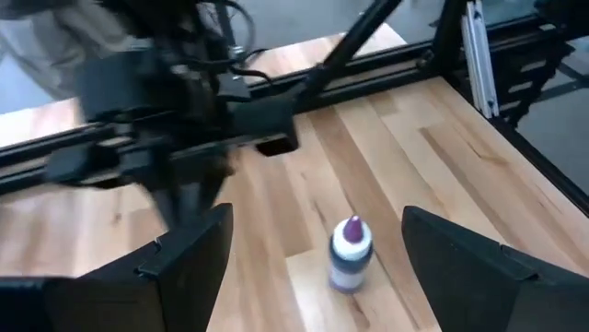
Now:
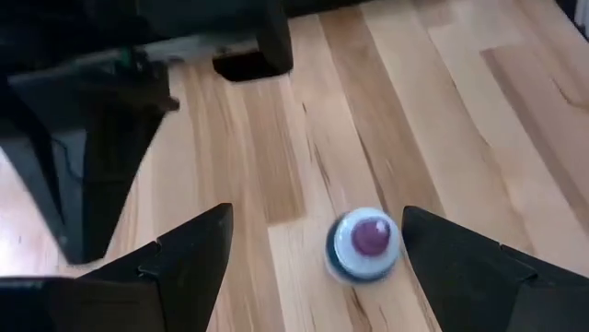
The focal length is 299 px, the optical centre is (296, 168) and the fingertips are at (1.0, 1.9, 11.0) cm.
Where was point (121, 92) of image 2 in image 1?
[214, 160]
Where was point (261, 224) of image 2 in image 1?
[281, 257]
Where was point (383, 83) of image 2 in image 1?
[356, 155]
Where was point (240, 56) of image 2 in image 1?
[273, 142]
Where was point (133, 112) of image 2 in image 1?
[218, 175]
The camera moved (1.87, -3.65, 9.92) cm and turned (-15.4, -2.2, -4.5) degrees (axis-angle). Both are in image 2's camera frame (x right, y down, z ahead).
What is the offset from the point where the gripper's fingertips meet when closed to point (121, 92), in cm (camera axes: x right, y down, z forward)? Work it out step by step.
Match in image 1: (214, 160)
Lens distortion: small
Without the rotation = (214, 160) rotated by (15.4, 2.2, 4.5) degrees = (227, 71)
Disparity in x = 227 - 121 = 106 px
Pixels from centre = 227 - 296 = -69 px
Depth = (focal length * move right - pixels from centre * move ahead) / disparity = (299 * 1.87 - (-69) * 9.92) / 106 = (559.13 - (-684.48)) / 106 = 1243.61 / 106 = 11.7 cm
Right of the camera = (x - centre x) * depth / focal length = (121 - 296) * 11.7 / 299 = -6.8 cm
Down from the camera = (y - centre y) * depth / focal length = (92 - 168) * 11.7 / 299 = -3.0 cm
From the fingertips = (right, down, depth) - fingertips = (-6.8, -3.0, 11.7) - (1.0, 1.9, 11.0) = (-7.8, -4.9, 0.7) cm
Between the fingers? no
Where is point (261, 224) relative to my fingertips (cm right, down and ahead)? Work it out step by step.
Match in image 1: (281, 257)
Lens distortion: small
Without the rotation = (281, 257) rotated by (15.4, 2.2, 4.5) degrees = (289, 173)
Disparity in y = 173 - 224 = -51 px
Pixels from centre = 173 - 168 = 5 px
Depth = (focal length * move down - pixels from centre * move ahead) / disparity = (299 * (-3.65) - 5 * 9.92) / (-51) = (-1091.35 - 49.6) / (-51) = -1140.95 / (-51) = 22.4 cm
Right of the camera = (x - centre x) * depth / focal length = (261 - 296) * 22.4 / 299 = -2.6 cm
Down from the camera = (y - centre y) * depth / focal length = (224 - 168) * 22.4 / 299 = 4.2 cm
From the fingertips = (right, down, depth) - fingertips = (-2.6, 4.2, 22.4) - (1.0, 1.9, 11.0) = (-3.6, 2.3, 11.4) cm
Between the fingers? no
